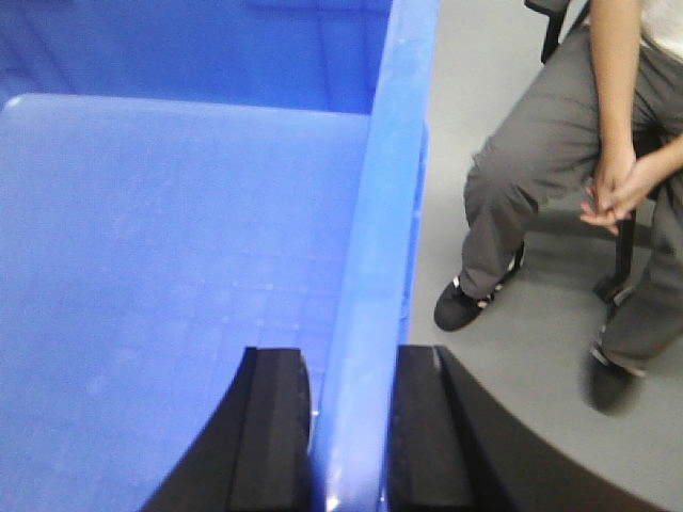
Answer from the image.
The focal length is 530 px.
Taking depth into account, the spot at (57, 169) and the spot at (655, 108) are 37.3 inches apart.
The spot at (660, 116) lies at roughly 36.6 inches from the camera.
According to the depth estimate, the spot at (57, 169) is 14.2 inches from the camera.
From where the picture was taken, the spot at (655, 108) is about 36.4 inches away.
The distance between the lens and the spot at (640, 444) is 44.6 inches.
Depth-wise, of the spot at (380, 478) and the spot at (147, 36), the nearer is the spot at (380, 478).
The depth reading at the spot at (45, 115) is 15.5 inches.
